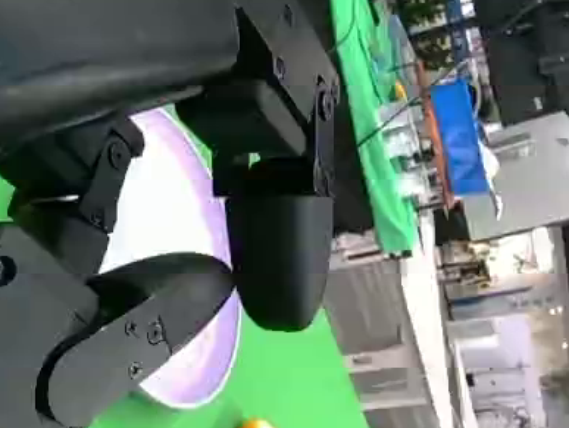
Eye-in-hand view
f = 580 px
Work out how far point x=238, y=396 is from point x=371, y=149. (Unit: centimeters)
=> 74.3 centimeters
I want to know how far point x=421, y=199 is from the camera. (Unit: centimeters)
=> 127.7 centimeters
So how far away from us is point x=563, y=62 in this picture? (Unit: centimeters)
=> 302.8 centimeters
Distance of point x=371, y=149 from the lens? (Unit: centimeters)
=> 112.4 centimeters
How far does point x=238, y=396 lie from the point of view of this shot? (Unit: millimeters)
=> 462 millimeters
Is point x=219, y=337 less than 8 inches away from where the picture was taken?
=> Nope
